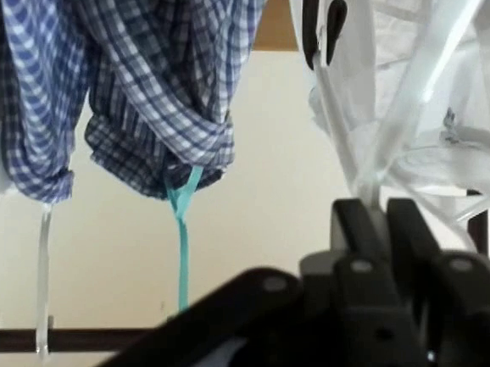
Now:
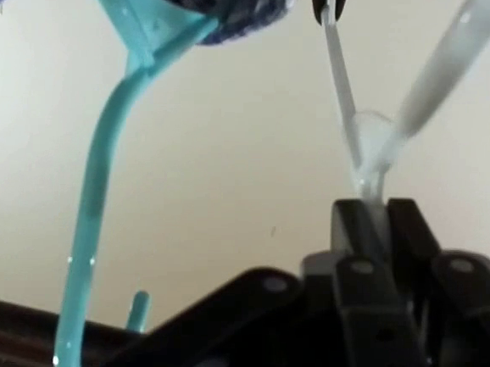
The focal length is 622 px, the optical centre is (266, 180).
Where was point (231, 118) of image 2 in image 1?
[107, 213]
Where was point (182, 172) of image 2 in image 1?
[69, 270]
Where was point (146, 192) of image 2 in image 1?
[35, 296]
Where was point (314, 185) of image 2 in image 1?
[193, 259]
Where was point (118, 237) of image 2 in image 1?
hidden
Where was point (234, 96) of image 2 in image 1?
[107, 193]
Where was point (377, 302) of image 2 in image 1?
on the gripper
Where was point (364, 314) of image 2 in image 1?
on the gripper
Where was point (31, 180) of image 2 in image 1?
out of view
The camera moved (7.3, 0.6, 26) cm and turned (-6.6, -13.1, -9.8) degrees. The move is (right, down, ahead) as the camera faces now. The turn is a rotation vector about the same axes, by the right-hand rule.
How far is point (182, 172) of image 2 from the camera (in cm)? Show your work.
Match in image 1: (69, 270)
Lens distortion: small
Without the rotation = (69, 270) rotated by (6.6, 13.1, 9.8) degrees = (212, 174)
Disparity in x = 212 - 182 = 30 px
Pixels from centre = 212 - 266 = -54 px
Depth = (focal length * move right - pixels from centre * move ahead) / disparity = (622 * 7.3 - (-54) * 26) / 30 = (4540.6 - (-1404)) / 30 = 5944.6 / 30 = 198.2 cm
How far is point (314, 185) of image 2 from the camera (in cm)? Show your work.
Match in image 1: (193, 259)
Lens distortion: small
Without the rotation = (193, 259) rotated by (6.6, 13.1, 9.8) degrees = (329, 186)
Disparity in x = 329 - 314 = 15 px
Pixels from centre = 329 - 266 = 63 px
Depth = (focal length * move right - pixels from centre * move ahead) / disparity = (622 * 7.3 - 63 * 26) / 15 = (4540.6 - 1638) / 15 = 2902.6 / 15 = 193.5 cm
